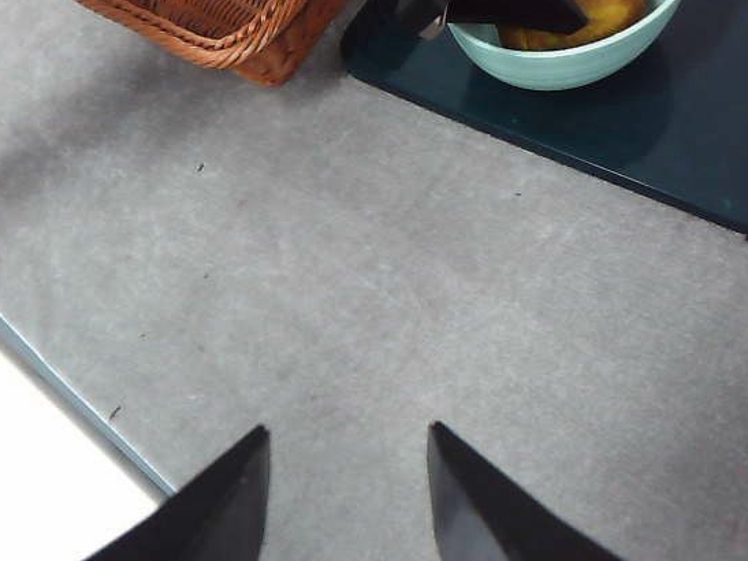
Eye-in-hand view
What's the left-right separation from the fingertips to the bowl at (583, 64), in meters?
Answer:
0.108 to the right
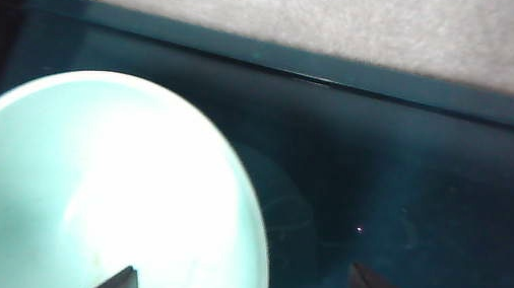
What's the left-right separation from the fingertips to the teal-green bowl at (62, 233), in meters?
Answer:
0.074 to the left
